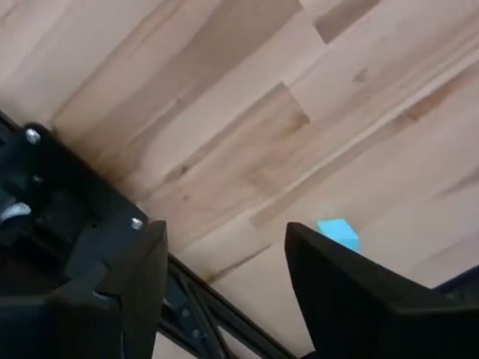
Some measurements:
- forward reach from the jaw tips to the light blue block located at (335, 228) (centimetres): 17.8
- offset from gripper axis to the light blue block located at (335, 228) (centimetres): 11.3 right / 9.1 down
